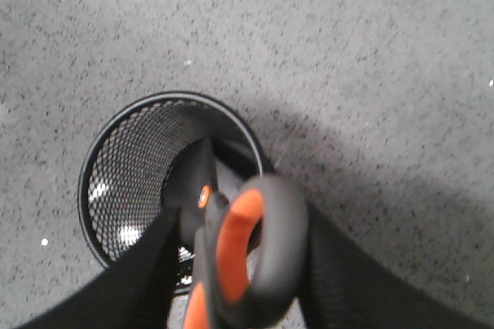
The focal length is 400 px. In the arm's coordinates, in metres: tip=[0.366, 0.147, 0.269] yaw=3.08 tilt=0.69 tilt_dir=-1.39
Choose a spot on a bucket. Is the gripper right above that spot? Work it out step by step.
Bucket: at (136, 165)
Where the gripper would land: (242, 233)
Gap right in the picture ≈ -0.072 m
Gap up in the picture ≈ 0.042 m
Picture right, in the arm's axes = (cos(yaw), sin(yaw)) = (cos(3.08), sin(3.08)) = (-0.998, 0.062)
Picture up, in the arm's axes = (-sin(yaw), cos(yaw)) = (-0.062, -0.998)
Move = gap right × picture right + gap up × picture up = -0.072 × (-0.998, 0.062) + 0.042 × (-0.062, -0.998) = (0.069, -0.046) m
Target = tip + move = (0.366, 0.147) + (0.069, -0.046) = (0.435, 0.101) m
Distance to move = √(0.069² + (-0.046)²) = 0.083 m
Lined up (within 0.02 m)? 0.083 ≥ 0.02, so no
